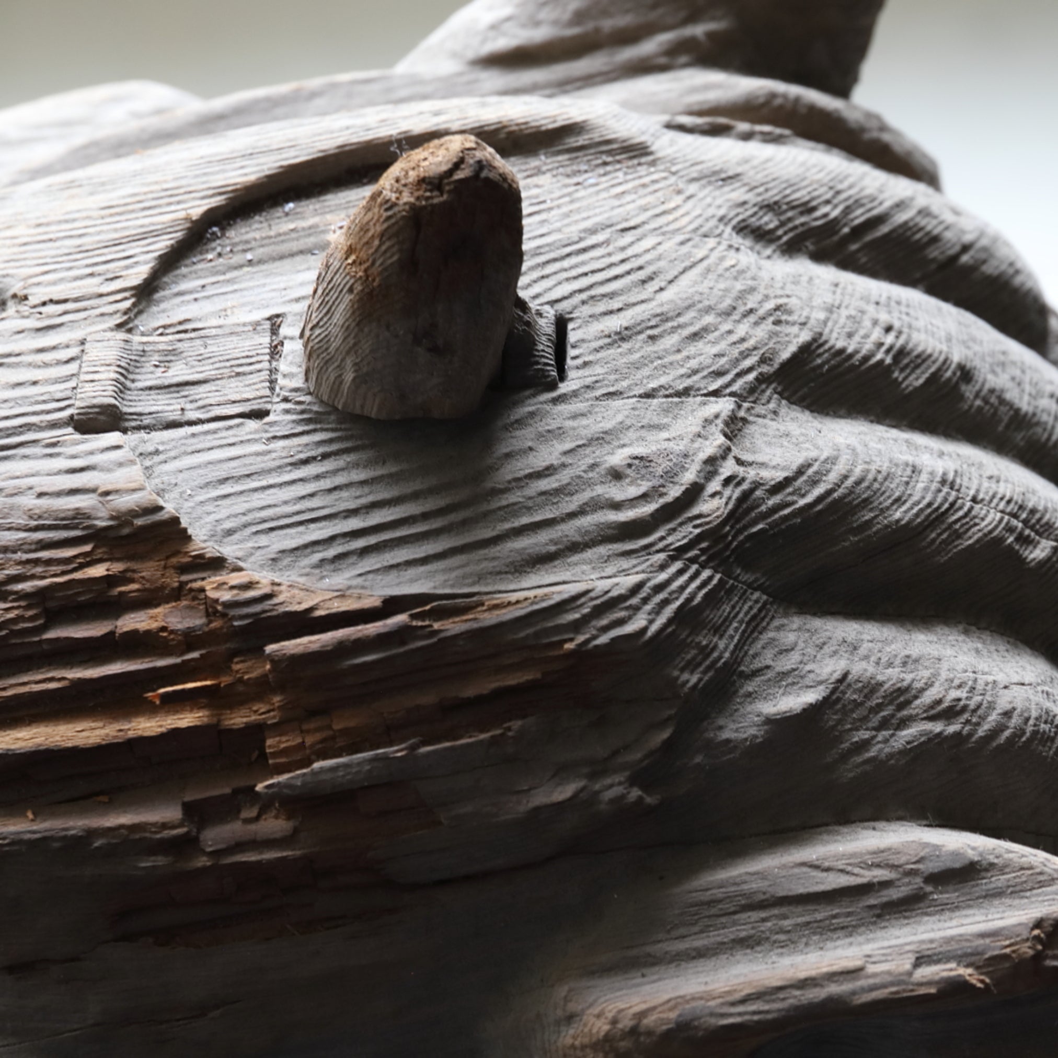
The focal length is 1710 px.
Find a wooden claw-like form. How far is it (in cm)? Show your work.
Position in the image: (420, 288)
Edge pixels: (367, 415), (479, 140)
Size in pixels = √((479 − 367)² + (415 − 140)²) = 297 px
Real size ≈ 8.0 cm
Distance = focal length × real size / size in pixels = 1710 × 8.0 / 297 = 46.1 cm
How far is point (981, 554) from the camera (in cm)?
53.8
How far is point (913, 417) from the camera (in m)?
0.564
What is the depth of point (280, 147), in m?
0.582
